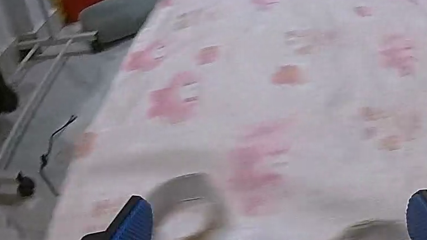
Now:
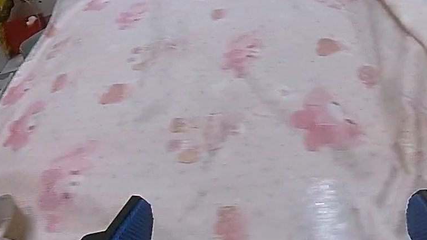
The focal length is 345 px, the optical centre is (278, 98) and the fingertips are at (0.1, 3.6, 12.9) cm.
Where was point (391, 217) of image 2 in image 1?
out of view
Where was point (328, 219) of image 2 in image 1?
out of view
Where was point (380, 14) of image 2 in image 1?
out of view
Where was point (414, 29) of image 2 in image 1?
out of view
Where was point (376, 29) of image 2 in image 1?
out of view
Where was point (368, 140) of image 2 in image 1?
out of view
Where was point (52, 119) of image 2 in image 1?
[218, 93]
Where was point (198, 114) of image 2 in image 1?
[383, 106]
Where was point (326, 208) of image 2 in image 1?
out of view
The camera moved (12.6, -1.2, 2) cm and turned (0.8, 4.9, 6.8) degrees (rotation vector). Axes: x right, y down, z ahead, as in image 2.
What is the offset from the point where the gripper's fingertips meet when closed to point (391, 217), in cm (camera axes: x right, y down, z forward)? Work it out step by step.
Match in image 1: out of view, so can't triangulate
Depth ≈ 17.3 cm
Right of the camera ≈ 6.2 cm
Down from the camera ≈ 6.5 cm
From the fingertips = (right, down, depth) - fingertips = (6.2, 6.5, 17.3) - (0.1, 3.6, 12.9) = (6.1, 2.9, 4.4) cm
Is that point where the fingertips would close? no
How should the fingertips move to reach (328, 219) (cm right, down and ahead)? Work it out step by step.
Match in image 1: out of view, so can't triangulate
Depth ≈ 16.0 cm
Right of the camera ≈ 2.5 cm
Down from the camera ≈ 5.9 cm
From the fingertips = (right, down, depth) - fingertips = (2.5, 5.9, 16.0) - (0.1, 3.6, 12.9) = (2.4, 2.3, 3.1) cm
Is that point where the fingertips would close? no
